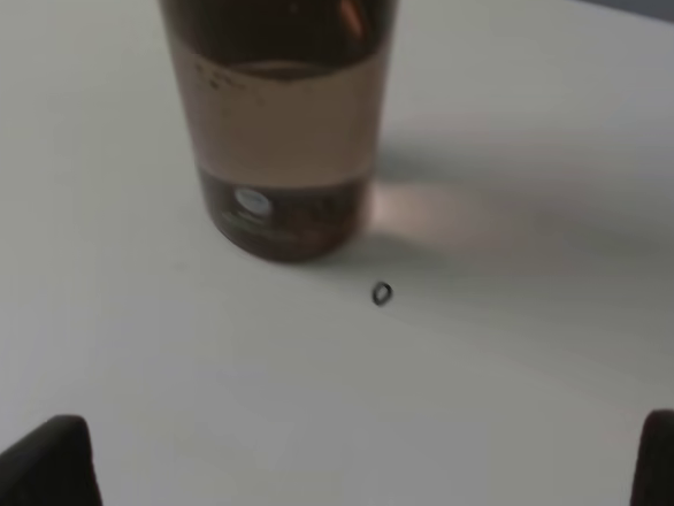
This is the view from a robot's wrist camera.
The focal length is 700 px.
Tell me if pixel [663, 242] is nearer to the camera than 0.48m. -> yes
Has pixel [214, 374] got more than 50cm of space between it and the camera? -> no
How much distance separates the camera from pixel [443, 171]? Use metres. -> 0.305m
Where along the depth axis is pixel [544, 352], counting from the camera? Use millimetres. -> 258mm
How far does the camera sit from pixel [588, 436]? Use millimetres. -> 241mm
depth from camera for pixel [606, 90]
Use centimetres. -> 34.2cm
